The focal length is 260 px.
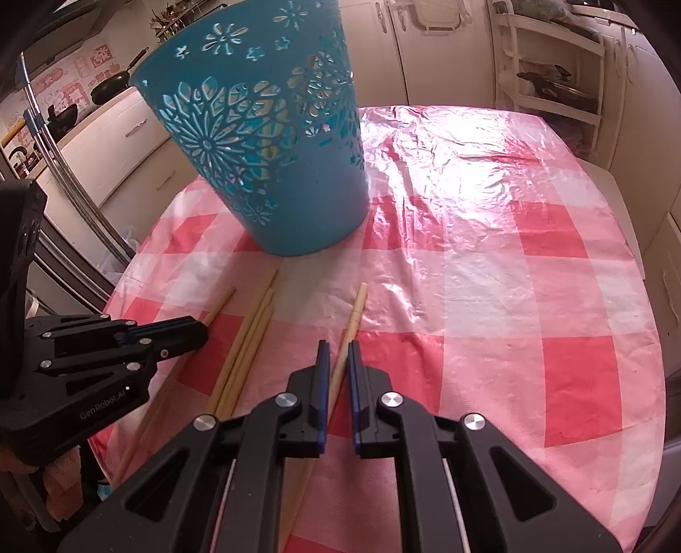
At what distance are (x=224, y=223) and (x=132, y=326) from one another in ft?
0.462

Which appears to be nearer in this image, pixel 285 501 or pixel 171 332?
pixel 285 501

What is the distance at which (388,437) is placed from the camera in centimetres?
6.4

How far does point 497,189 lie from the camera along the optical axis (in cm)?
17.5

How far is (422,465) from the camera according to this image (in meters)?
0.048

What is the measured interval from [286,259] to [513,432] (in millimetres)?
173

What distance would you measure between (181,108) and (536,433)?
21.9 centimetres

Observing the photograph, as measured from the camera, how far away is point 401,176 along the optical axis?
21.0cm

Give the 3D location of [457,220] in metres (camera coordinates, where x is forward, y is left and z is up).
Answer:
(0.166, -0.081, 0.039)

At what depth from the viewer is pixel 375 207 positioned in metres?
0.193

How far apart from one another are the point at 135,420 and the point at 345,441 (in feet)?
0.513

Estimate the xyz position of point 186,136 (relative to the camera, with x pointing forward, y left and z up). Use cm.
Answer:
(10.2, 7.7, 7.1)

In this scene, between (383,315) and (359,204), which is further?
(359,204)

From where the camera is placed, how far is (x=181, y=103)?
84 millimetres

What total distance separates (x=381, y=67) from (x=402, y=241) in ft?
3.326

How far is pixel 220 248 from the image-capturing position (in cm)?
21.3

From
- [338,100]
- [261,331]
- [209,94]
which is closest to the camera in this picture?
[209,94]

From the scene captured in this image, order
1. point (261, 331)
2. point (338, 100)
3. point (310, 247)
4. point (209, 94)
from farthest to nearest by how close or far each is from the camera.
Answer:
point (310, 247), point (261, 331), point (338, 100), point (209, 94)

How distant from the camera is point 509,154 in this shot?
7.84 inches

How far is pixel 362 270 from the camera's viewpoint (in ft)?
0.527

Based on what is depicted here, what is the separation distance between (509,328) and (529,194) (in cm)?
12.4

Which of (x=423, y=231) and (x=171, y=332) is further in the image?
(x=423, y=231)

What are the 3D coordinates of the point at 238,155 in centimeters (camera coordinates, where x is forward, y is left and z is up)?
(11.2, 5.0, 6.0)
